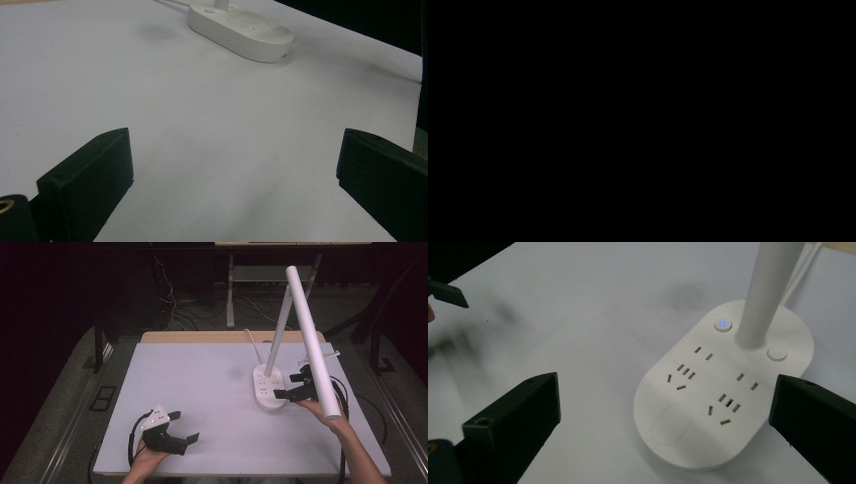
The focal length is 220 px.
Q: What's the camera depth reading for the surface at (x=806, y=337)?
A) 18.5 centimetres
B) 10.8 centimetres
A: A
Q: Report the depth value at the surface at (x=473, y=383).
A) 10.3 centimetres
B) 17.2 centimetres
C) 28.7 centimetres
A: C
Q: Could you tell me how far apart the surface at (x=737, y=318) and the stem at (x=772, y=287) really are?
A) 3.9 centimetres
B) 7.6 centimetres
A: B
Q: Estimate depth: the stem at (x=772, y=287).
A) 8.8 centimetres
B) 13.4 centimetres
A: B
Q: whether the surface at (x=723, y=388) is farther from the viewer than the surface at (x=640, y=323)
A) No
B) Yes
A: A
